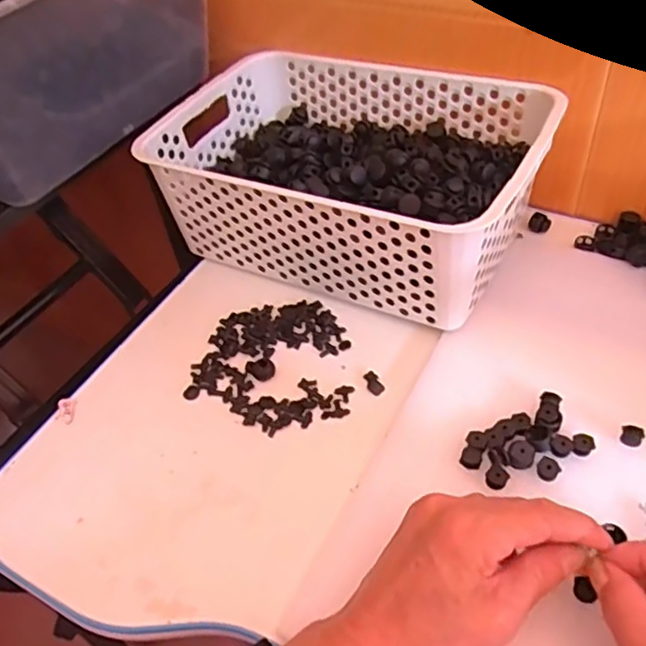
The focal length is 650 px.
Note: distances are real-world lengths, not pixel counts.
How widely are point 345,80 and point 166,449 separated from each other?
379 millimetres

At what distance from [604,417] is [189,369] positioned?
11.99 inches

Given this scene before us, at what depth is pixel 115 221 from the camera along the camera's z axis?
81.4 centimetres

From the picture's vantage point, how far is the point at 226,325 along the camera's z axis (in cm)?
54.2

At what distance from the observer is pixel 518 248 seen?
1.863 ft

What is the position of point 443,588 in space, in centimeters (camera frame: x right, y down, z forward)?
(5.7, 12.5, 30.6)

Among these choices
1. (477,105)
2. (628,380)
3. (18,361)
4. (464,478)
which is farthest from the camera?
(18,361)

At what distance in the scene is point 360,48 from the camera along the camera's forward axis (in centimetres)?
73.2

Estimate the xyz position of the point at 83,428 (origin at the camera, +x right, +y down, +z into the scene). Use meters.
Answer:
(-0.181, 0.080, 0.491)

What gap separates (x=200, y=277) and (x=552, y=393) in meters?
0.318

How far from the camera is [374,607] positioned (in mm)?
321

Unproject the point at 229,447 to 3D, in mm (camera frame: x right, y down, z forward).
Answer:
(-67, 89, 463)

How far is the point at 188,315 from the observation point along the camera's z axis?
552 millimetres

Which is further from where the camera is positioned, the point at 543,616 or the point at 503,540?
the point at 543,616

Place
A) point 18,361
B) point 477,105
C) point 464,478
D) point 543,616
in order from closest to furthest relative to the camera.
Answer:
point 543,616
point 464,478
point 477,105
point 18,361

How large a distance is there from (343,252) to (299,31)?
334mm

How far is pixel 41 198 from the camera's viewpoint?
20.58 inches

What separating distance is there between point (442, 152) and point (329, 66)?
150mm

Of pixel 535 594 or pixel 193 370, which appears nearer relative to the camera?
pixel 535 594

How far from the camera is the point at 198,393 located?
496 millimetres

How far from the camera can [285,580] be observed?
391 mm

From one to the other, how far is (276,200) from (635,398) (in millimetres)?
292

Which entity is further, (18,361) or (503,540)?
(18,361)
